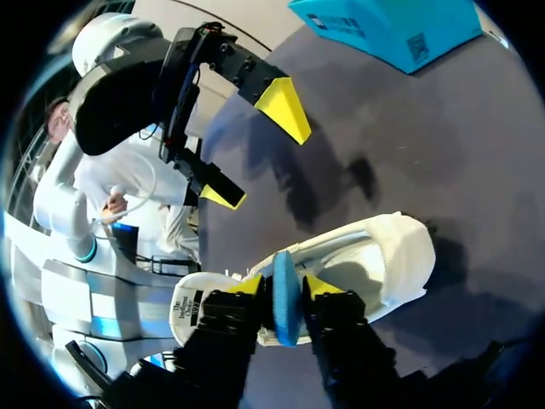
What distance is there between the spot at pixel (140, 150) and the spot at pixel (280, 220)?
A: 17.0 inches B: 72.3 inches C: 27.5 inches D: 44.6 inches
C
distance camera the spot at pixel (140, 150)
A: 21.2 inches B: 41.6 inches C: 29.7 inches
A
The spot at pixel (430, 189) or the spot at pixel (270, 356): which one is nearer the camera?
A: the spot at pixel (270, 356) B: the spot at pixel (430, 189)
B
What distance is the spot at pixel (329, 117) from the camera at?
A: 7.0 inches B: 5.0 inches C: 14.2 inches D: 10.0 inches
D
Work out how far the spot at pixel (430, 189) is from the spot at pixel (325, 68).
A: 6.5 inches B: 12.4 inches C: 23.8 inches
B
